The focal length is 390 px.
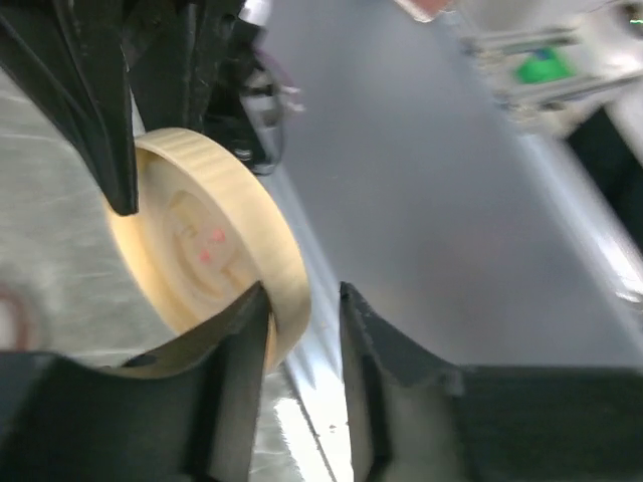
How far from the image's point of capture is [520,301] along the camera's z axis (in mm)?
525

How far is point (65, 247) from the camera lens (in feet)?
1.26

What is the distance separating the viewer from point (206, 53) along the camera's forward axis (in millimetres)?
141

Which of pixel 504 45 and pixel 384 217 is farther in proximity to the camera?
pixel 504 45

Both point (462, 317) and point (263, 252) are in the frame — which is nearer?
point (263, 252)

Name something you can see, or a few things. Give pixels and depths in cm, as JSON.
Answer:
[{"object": "lid", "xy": [201, 241], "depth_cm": 17.1}]

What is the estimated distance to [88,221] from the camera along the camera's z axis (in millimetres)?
399

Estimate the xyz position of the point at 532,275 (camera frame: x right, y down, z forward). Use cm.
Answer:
(29.8, 4.5, 54.8)

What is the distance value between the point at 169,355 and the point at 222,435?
0.87 inches

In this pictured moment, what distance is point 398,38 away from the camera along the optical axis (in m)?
0.65

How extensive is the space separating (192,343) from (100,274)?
0.35 m

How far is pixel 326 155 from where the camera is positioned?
0.52 metres

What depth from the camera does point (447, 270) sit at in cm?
50.8

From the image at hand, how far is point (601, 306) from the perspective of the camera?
0.57 meters

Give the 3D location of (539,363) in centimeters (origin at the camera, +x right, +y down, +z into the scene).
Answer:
(28.0, 15.3, 49.9)

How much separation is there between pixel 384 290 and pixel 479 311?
13.4 cm

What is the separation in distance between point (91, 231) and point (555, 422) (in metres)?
0.44
